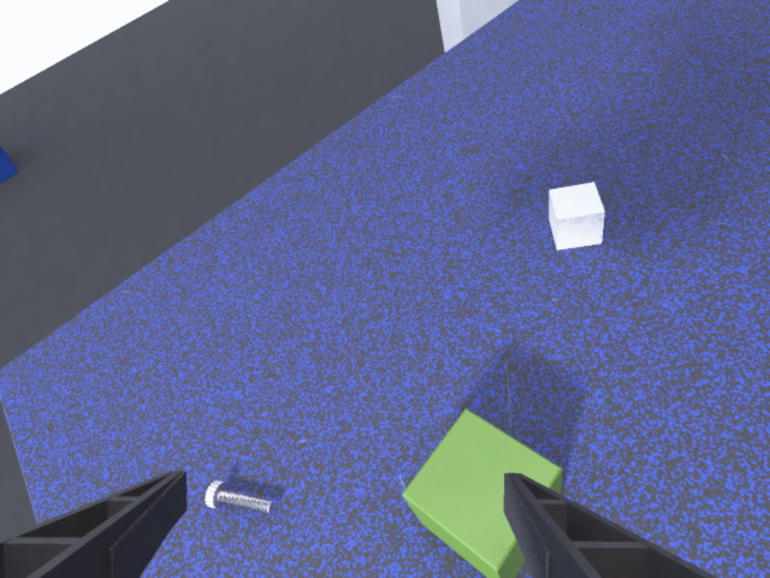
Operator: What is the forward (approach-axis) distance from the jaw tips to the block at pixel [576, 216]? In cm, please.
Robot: The block at pixel [576, 216] lies ahead of the gripper tips, along the gripper axis, by 21.0 cm.
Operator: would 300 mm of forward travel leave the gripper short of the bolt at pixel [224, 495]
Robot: no
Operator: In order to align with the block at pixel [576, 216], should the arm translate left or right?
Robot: For alignment with the block at pixel [576, 216], the direction of travel is right.
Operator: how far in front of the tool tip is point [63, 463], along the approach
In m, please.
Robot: The forward distance from the fingertips along the tool axis to point [63, 463] is 0.214 m.
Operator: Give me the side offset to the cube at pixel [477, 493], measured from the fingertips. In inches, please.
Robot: The left/right gap between the gripper fingers and the cube at pixel [477, 493] measures 1.9 in to the right.
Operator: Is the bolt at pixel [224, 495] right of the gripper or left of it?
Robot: In this image, the bolt at pixel [224, 495] sits on the gripper's left.
